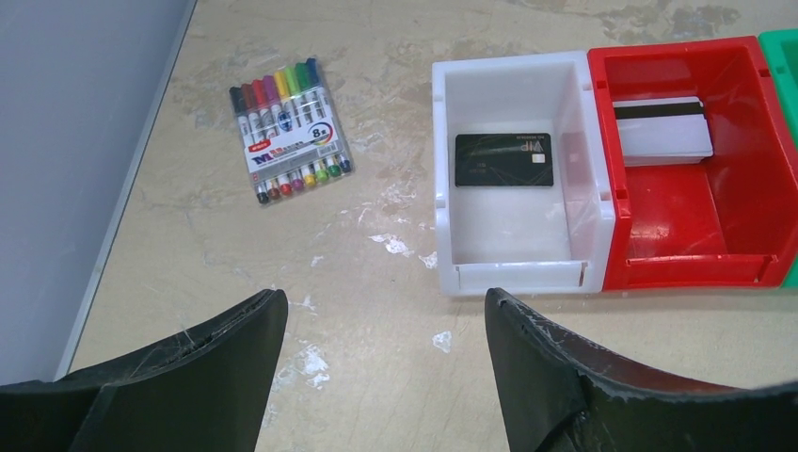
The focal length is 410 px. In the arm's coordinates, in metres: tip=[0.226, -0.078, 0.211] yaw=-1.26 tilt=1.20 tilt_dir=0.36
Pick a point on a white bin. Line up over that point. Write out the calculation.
White bin: at (524, 235)
Spot straight below the gripper: (426, 347)
Error right in the picture ≈ 0.087 m
Error up in the picture ≈ 0.092 m
Picture right, in the arm's axes = (cos(yaw), sin(yaw)) = (cos(-1.26), sin(-1.26)) = (0.306, -0.952)
Picture up, in the arm's axes = (-sin(yaw), cos(yaw)) = (0.952, 0.306)
Move = error right × picture right + error up × picture up = 0.087 × (0.306, -0.952) + 0.092 × (0.952, 0.306) = (0.114, -0.055) m
New position = tip + move = (0.226, -0.078) + (0.114, -0.055) = (0.340, -0.133) m
Length of the move = √(0.114² + (-0.055)²) = 0.127 m
Lined up before the move (within 0.02 m)? 0.127 ≥ 0.02, so no
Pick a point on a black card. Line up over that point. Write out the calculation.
Black card: at (500, 159)
Spot straight below the gripper: (426, 347)
Error right in the picture ≈ 0.072 m
Error up in the picture ≈ 0.164 m
Picture right, in the arm's axes = (cos(yaw), sin(yaw)) = (cos(-1.26), sin(-1.26)) = (0.306, -0.952)
Picture up, in the arm's axes = (-sin(yaw), cos(yaw)) = (0.952, 0.306)
Move = error right × picture right + error up × picture up = 0.072 × (0.306, -0.952) + 0.164 × (0.952, 0.306) = (0.178, -0.018) m
New position = tip + move = (0.226, -0.078) + (0.178, -0.018) = (0.404, -0.096) m
Length of the move = √(0.178² + (-0.018)²) = 0.179 m
Lined up before the move (within 0.02 m)? 0.179 ≥ 0.02, so no
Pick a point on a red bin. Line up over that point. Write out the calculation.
Red bin: at (708, 212)
Spot straight below the gripper: (426, 347)
Error right in the picture ≈ 0.237 m
Error up in the picture ≈ 0.104 m
Picture right, in the arm's axes = (cos(yaw), sin(yaw)) = (cos(-1.26), sin(-1.26)) = (0.306, -0.952)
Picture up, in the arm's axes = (-sin(yaw), cos(yaw)) = (0.952, 0.306)
Move = error right × picture right + error up × picture up = 0.237 × (0.306, -0.952) + 0.104 × (0.952, 0.306) = (0.172, -0.194) m
New position = tip + move = (0.226, -0.078) + (0.172, -0.194) = (0.398, -0.272) m
Length of the move = √(0.172² + (-0.194)²) = 0.259 m
Lined up before the move (within 0.02 m)? 0.259 ≥ 0.02, so no
